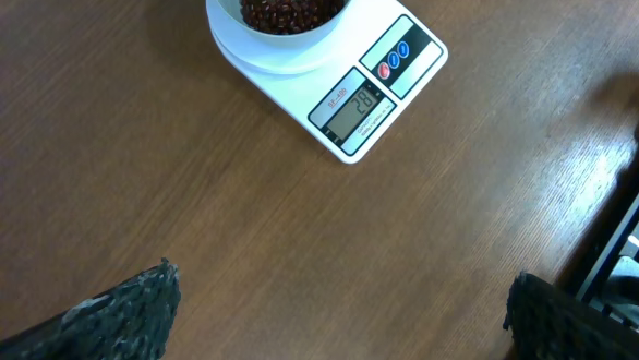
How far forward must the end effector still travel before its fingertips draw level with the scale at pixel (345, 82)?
~26.0 cm

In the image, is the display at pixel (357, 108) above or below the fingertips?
above

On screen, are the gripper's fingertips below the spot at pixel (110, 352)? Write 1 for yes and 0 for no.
0

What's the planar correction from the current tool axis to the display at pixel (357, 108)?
0.7 cm right, 2.7 cm down

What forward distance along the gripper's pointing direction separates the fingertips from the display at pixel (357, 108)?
~24.9 cm

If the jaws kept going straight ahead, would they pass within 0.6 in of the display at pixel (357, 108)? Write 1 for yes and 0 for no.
0

